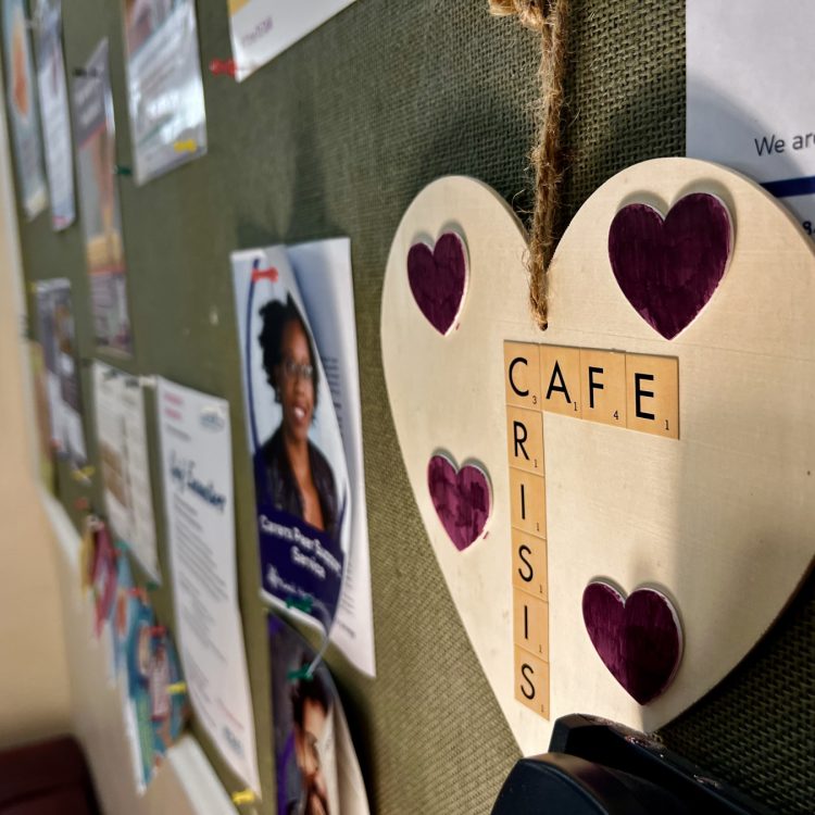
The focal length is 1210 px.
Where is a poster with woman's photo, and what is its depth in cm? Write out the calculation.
Location: (308, 435)
Endpoints: (285, 249), (360, 669)
Size in pixels = √((360 - 285)² + (669 - 249)²) = 427 px
True size ≈ 24.4 cm
Distance from the camera = focal length · true size / size in pixels = 1210 · 24.4 / 427 = 69.1 cm
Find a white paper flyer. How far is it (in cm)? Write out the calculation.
Location: (207, 568)
Endpoints: (180, 386), (255, 790)
Size in pixels = √((255 - 180)² + (790 - 386)²) = 411 px
True size ≈ 31.8 cm
Distance from the camera = focal length · true size / size in pixels = 1210 · 31.8 / 411 = 93.6 cm
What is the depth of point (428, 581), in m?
0.598
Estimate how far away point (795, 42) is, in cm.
40.2
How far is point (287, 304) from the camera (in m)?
0.682
